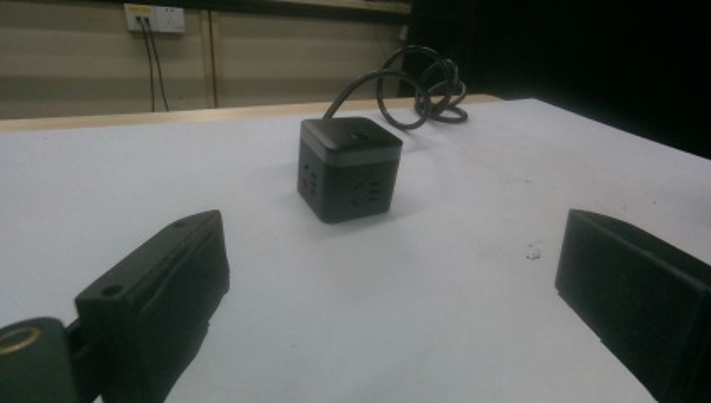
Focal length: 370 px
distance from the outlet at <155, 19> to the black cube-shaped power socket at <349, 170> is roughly 129.1 centimeters
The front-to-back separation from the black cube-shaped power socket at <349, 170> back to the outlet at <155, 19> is 94.8 centimeters.
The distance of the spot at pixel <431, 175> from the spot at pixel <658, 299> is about 28.3 centimeters.
